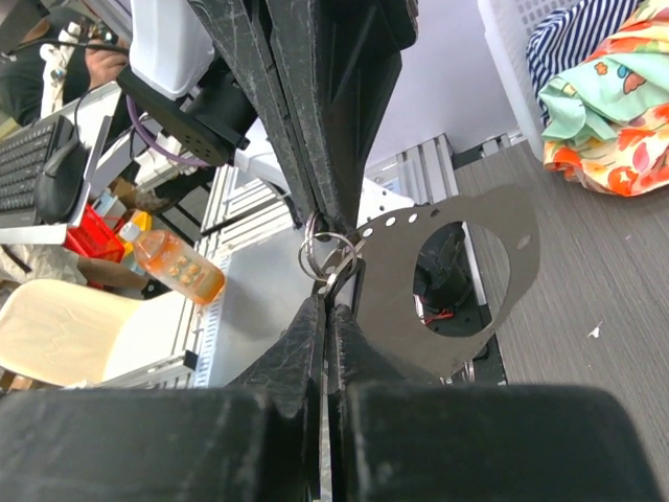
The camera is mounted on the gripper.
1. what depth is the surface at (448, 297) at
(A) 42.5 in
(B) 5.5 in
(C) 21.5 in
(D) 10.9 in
C
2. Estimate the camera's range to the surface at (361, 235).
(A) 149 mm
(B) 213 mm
A
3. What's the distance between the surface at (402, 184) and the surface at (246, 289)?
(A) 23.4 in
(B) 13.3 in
B
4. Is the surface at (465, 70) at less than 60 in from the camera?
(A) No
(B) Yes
B
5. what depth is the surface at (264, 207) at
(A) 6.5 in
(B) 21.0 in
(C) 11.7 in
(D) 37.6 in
D
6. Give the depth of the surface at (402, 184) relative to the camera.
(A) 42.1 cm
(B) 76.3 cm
B
